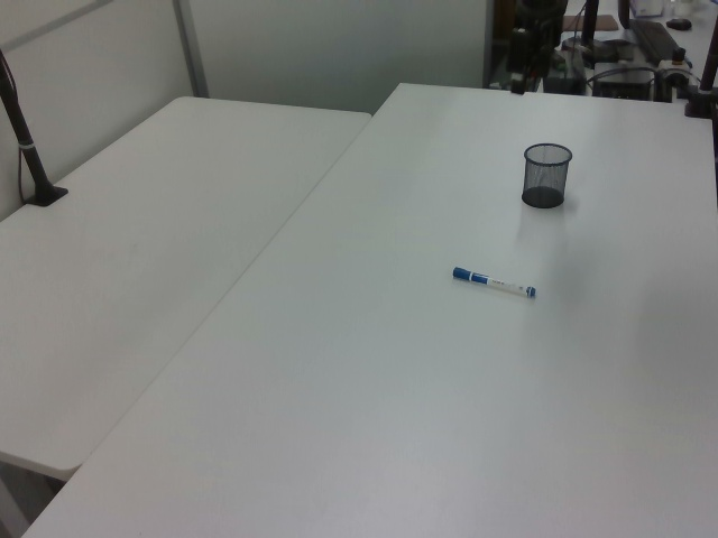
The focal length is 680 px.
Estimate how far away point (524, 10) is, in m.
1.018
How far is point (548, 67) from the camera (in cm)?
112.3
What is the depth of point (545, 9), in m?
1.004
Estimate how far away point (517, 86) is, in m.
1.063
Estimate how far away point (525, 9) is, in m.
1.016
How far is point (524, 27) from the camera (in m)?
1.029
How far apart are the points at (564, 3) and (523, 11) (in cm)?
6.1
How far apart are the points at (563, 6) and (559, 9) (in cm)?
1.1
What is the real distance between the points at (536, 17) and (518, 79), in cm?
9.2
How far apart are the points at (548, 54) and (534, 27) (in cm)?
10.3
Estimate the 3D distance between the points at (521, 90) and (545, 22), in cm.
10.5
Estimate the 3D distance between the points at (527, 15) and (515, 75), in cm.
8.9
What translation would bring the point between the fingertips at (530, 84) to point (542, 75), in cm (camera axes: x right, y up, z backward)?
2.7, 2.2, -2.6
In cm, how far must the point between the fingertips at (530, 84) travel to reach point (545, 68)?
4.6
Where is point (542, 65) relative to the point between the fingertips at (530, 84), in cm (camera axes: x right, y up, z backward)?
2.5, 3.6, -1.7
